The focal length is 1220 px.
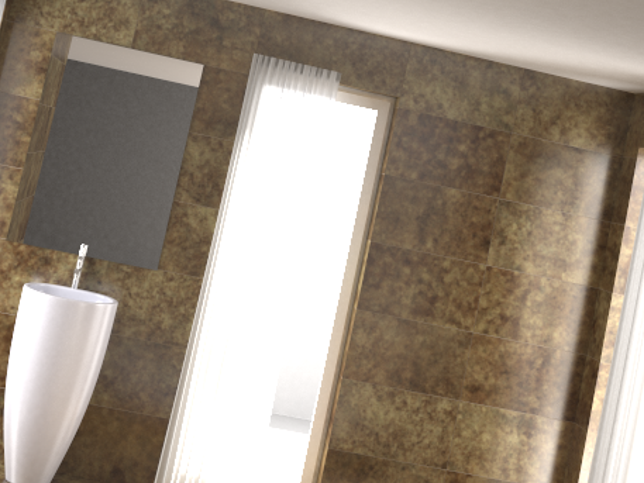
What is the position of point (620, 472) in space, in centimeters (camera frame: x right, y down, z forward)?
(139, 105, 592)

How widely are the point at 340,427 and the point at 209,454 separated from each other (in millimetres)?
681

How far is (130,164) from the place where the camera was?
20.6 ft

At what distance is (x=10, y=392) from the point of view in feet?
19.6

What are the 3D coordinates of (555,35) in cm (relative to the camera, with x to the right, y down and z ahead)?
(100, -87, 512)

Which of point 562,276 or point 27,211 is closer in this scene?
point 27,211

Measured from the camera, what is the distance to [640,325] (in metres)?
5.93

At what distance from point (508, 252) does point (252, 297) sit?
1.37m

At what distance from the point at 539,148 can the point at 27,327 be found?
2776 millimetres

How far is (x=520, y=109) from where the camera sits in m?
6.52

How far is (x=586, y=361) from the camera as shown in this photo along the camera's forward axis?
666 cm

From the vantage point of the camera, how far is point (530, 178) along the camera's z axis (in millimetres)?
6556

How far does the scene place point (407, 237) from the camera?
6496 millimetres

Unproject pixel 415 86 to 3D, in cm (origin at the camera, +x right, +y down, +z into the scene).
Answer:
(50, -82, 643)

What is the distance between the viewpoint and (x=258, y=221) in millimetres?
6346

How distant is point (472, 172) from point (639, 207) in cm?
89

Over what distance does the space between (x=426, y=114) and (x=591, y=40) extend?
5.05 ft

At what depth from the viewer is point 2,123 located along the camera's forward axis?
20.3ft

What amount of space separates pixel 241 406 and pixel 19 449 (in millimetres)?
1108
